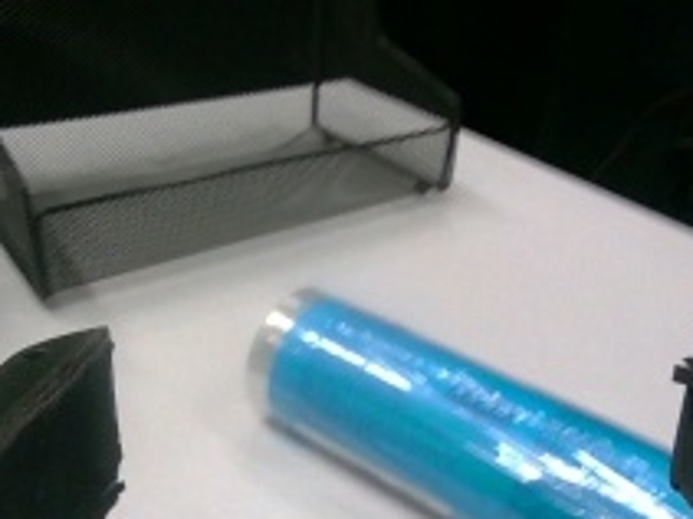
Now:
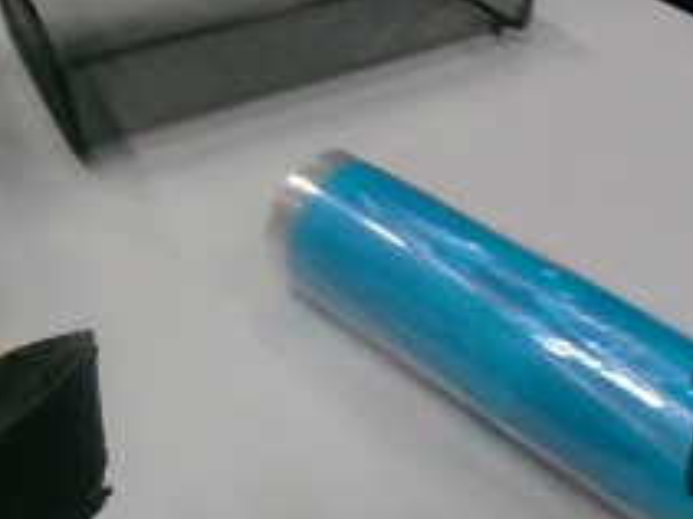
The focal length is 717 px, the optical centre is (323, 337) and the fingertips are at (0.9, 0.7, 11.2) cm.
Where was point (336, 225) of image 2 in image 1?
[318, 354]
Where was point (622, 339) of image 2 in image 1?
[601, 447]
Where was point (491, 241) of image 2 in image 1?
[466, 365]
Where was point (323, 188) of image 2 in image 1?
[299, 322]
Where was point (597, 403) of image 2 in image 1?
[585, 505]
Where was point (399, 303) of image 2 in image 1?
[385, 425]
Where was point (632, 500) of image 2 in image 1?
out of view
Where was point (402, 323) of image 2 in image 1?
[388, 444]
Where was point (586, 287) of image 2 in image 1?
[561, 404]
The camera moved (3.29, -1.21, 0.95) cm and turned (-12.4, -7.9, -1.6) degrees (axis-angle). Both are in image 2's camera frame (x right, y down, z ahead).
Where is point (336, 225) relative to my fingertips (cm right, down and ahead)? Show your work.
Match in image 1: (318, 354)
Lens distortion: small
With the camera's turn undone = (318, 354) rotated by (12.4, 7.9, 1.6) degrees = (420, 198)
Parallax in x = 420 - 336 = 84 px
Pixels from centre = 420 - 323 = 97 px
Depth = (focal length * move right - pixels from centre * move ahead) / parallax = (717 * 3.29 - 97 * 0.95) / 84 = (2358.93 - 92.15) / 84 = 2266.78 / 84 = 27.0 cm
Right of the camera = (x - centre x) * depth / focal length = (336 - 323) * 27.0 / 717 = 0.5 cm
Down from the camera = (y - centre y) * depth / focal length = (225 - 337) * 27.0 / 717 = -4.2 cm
Offset = (right, down, depth) - fingertips = (0.5, -4.2, 27.0) - (0.9, 0.7, 11.2) = (-0.4, -4.9, 15.8) cm
Between the fingers? no
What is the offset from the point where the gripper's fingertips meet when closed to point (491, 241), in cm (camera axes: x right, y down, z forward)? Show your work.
Match in image 1: (466, 365)
Lens distortion: small
With the camera's turn undone = (466, 365) rotated by (12.4, 7.9, 1.6) degrees = (577, 212)
Parallax in x = 577 - 491 = 86 px
Pixels from centre = 577 - 323 = 254 px
Depth = (focal length * move right - pixels from centre * move ahead) / parallax = (717 * 3.29 - 254 * 0.95) / 86 = (2358.93 - 241.3) / 86 = 2117.63 / 86 = 24.6 cm
Right of the camera = (x - centre x) * depth / focal length = (491 - 323) * 24.6 / 717 = 5.8 cm
Down from the camera = (y - centre y) * depth / focal length = (241 - 337) * 24.6 / 717 = -3.3 cm
Offset = (right, down, depth) - fingertips = (5.8, -3.3, 24.6) - (0.9, 0.7, 11.2) = (4.9, -4.0, 13.4) cm
Between the fingers? no
